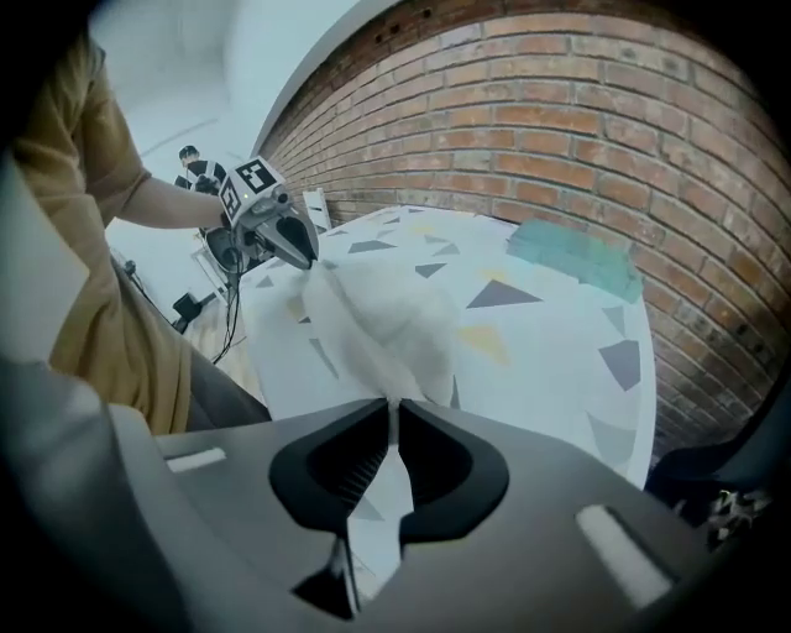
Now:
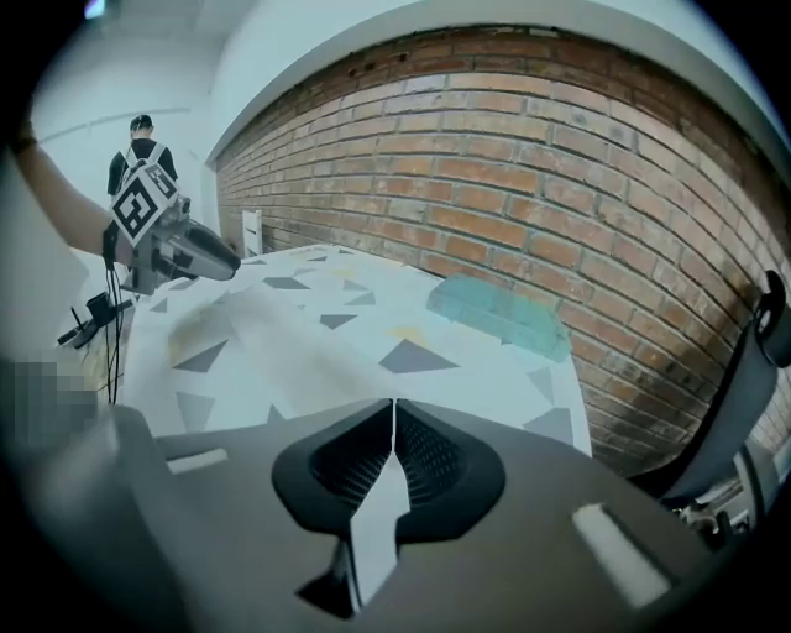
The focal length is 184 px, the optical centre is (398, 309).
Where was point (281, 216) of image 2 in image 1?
[342, 189]
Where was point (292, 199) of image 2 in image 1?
[350, 171]
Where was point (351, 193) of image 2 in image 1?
[411, 153]
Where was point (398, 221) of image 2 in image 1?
[465, 173]
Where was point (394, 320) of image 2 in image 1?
[480, 265]
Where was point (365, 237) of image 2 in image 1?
[433, 194]
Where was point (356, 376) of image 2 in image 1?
[458, 309]
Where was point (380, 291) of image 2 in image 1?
[459, 241]
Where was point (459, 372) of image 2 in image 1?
[542, 306]
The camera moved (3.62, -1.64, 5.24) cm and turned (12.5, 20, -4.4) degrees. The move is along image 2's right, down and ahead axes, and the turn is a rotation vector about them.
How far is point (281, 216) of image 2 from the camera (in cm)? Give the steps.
Match in image 1: (342, 189)
Lens distortion: too large to triangulate
Estimated depth ≈ 77.9 cm
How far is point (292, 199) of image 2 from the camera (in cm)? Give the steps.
Match in image 1: (350, 171)
Lens distortion: too large to triangulate
Estimated depth ≈ 69.0 cm
